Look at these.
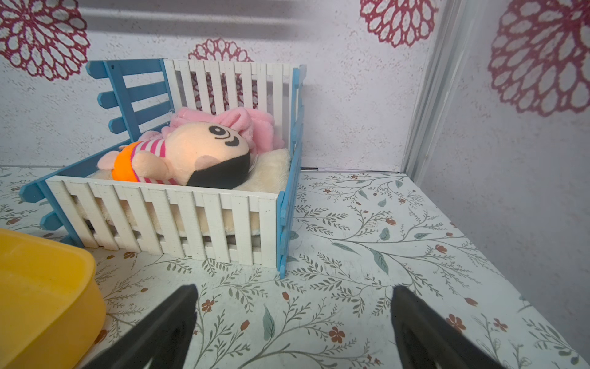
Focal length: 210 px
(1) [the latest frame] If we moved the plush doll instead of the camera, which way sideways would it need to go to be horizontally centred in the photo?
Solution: right
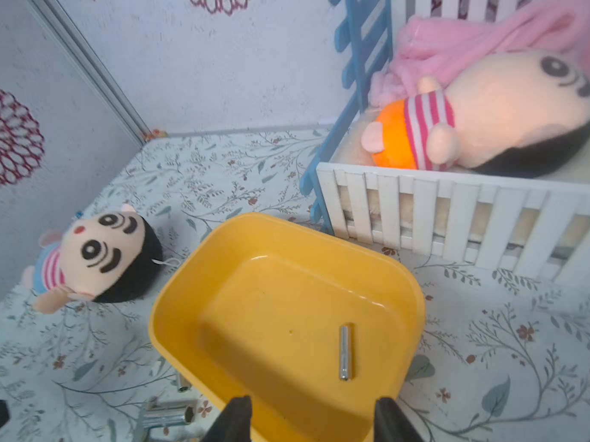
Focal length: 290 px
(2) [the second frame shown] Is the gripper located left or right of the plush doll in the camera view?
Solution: left
